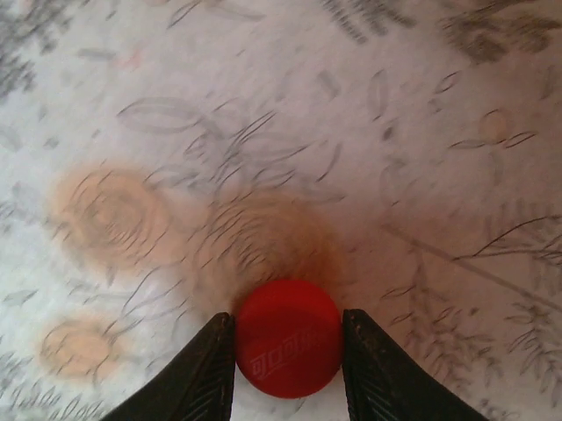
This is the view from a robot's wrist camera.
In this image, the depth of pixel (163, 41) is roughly 3.5 inches.
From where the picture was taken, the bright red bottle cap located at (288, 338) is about 3.5 inches away.
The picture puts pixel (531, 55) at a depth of 3.7 inches.
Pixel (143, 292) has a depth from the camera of 3.8 inches.
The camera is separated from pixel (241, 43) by 3.5 inches.
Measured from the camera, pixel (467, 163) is 3.8 inches away.
